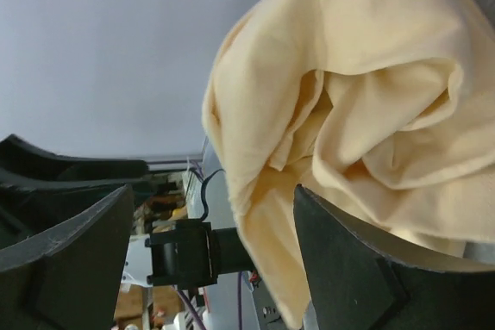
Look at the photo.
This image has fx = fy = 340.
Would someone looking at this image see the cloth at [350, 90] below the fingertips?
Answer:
no
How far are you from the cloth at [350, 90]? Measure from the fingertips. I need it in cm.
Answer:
10.9
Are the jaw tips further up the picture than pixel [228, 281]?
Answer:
yes
